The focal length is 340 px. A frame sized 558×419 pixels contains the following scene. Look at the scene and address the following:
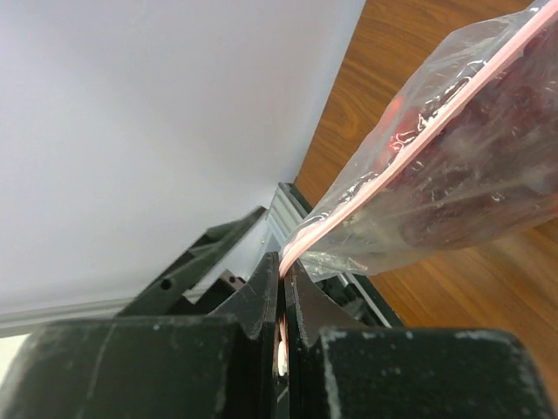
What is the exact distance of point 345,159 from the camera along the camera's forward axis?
1.745 feet

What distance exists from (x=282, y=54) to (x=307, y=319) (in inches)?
20.72

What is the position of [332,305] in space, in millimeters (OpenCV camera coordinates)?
(11, 22, 84)

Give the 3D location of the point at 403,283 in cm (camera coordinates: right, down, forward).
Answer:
(15.1, 8.8, 44.0)

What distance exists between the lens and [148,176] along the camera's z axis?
0.562 meters

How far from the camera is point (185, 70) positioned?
0.482 metres

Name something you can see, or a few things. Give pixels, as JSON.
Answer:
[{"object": "pink zip strip", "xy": [407, 154]}]

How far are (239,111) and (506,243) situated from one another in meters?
0.418

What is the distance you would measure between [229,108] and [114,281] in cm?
41.0

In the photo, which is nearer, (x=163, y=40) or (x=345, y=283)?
(x=163, y=40)

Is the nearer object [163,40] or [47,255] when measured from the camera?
[163,40]

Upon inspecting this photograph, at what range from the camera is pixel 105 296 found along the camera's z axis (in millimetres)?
690

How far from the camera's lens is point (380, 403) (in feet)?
0.095

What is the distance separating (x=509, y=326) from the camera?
1.081 feet

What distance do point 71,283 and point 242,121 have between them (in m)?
0.435

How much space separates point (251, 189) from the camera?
678 mm

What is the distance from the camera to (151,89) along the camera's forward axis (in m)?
0.479

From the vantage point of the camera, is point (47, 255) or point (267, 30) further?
point (47, 255)
